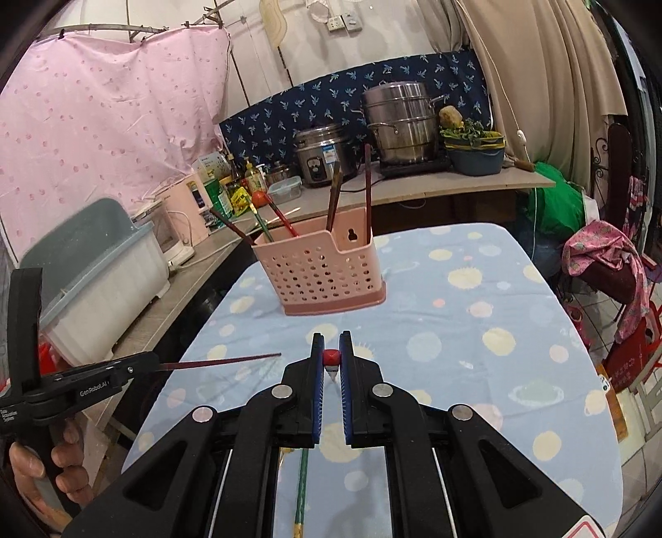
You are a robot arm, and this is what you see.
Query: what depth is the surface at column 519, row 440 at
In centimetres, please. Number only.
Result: 16.7
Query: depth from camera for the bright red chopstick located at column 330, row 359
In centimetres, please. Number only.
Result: 11.1
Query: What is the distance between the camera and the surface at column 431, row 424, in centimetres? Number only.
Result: 6.6
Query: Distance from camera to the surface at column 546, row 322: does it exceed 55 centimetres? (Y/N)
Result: N
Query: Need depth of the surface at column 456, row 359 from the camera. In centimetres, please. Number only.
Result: 27.9
